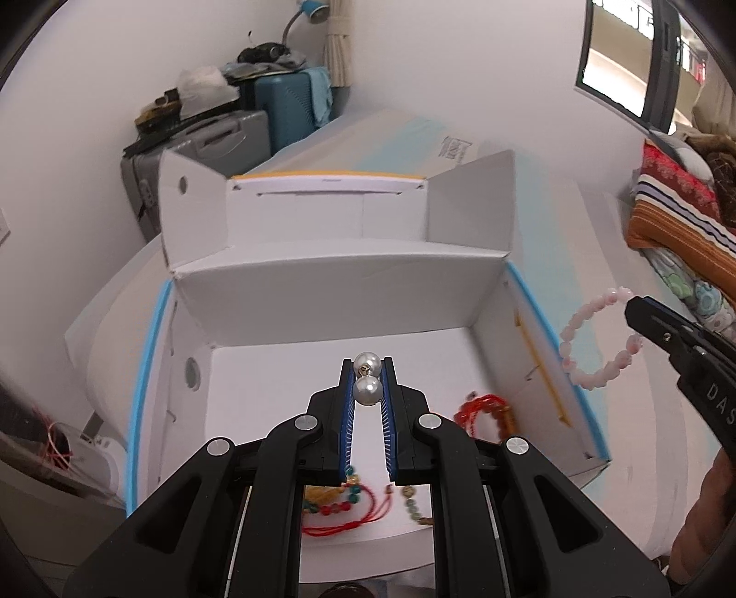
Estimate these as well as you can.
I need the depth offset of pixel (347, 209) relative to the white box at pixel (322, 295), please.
~17 centimeters

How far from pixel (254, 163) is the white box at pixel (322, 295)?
~72 centimeters

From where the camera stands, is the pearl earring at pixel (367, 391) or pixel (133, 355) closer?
the pearl earring at pixel (367, 391)

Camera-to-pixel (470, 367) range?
~31 centimeters

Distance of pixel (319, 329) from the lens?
~30 centimeters

